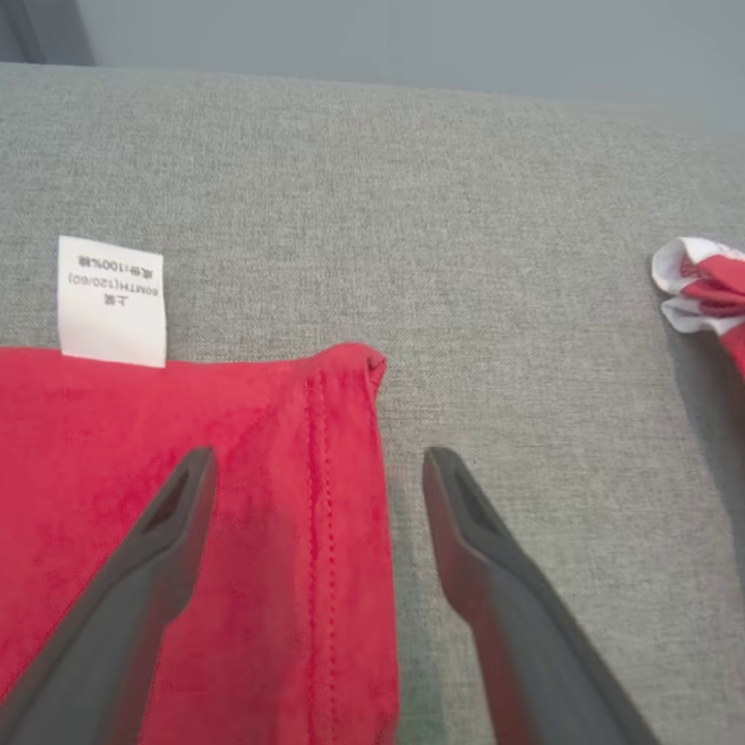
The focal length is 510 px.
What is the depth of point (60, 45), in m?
0.427
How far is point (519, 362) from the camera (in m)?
0.153
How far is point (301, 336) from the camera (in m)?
0.148
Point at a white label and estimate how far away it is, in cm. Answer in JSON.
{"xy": [108, 298], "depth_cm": 12.7}
